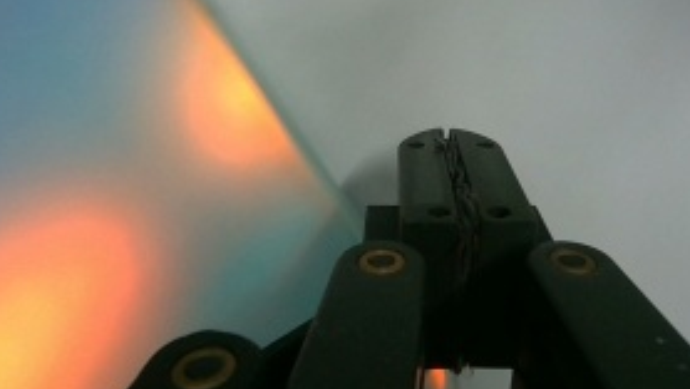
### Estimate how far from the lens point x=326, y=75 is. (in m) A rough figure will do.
0.12 meters

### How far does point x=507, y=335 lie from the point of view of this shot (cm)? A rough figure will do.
8 centimeters

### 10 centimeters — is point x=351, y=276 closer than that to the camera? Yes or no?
yes

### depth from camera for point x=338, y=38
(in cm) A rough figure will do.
12 centimeters

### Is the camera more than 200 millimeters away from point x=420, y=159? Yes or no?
no

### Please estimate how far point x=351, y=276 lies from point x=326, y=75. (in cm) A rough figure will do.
6 centimeters

